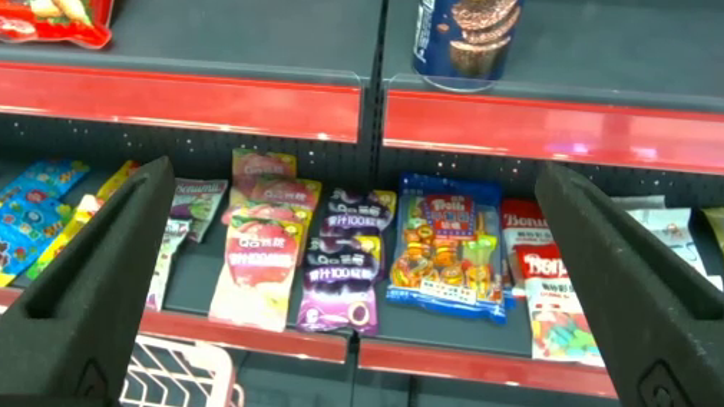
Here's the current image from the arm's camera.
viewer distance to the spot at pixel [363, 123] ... 0.352 m
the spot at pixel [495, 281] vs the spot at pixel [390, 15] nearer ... The spot at pixel [390, 15]
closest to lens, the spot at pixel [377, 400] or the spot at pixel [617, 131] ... The spot at pixel [617, 131]
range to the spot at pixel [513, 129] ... 0.340 m
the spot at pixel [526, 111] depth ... 0.334 m
